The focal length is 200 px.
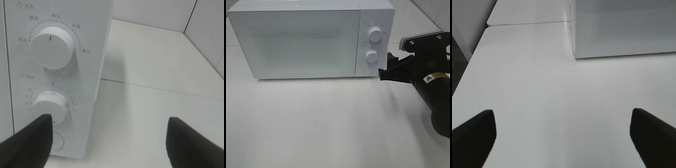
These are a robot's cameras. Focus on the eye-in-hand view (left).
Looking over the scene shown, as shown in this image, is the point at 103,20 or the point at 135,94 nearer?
the point at 103,20

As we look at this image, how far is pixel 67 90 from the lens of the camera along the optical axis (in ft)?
0.716

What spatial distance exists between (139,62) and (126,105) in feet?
0.711

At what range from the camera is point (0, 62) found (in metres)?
0.202

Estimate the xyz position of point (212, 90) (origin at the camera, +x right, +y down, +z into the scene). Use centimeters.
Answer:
(27.6, 1.8, 55.8)

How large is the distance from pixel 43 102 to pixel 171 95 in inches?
14.30

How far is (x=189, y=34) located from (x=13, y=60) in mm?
811

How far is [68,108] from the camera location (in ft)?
0.753

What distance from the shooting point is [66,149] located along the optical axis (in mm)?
267

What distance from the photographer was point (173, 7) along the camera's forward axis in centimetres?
85.0

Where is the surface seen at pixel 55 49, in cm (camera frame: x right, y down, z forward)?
(-5.0, -3.1, 17.7)

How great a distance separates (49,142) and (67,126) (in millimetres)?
139

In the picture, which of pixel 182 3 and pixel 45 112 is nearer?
pixel 45 112

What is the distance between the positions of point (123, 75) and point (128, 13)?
0.450m

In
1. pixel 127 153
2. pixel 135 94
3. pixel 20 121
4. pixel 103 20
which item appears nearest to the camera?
pixel 103 20

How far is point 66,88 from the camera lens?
0.217 metres

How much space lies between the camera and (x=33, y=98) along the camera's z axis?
22.3 cm

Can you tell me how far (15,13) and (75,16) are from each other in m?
0.053

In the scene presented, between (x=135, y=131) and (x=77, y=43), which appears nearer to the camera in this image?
(x=77, y=43)

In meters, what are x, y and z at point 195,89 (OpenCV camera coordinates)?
(0.225, 0.014, 0.545)

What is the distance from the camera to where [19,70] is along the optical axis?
205 millimetres

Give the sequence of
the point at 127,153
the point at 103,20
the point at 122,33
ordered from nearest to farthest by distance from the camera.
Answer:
the point at 103,20
the point at 127,153
the point at 122,33

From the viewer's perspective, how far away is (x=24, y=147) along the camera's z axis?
0.253ft
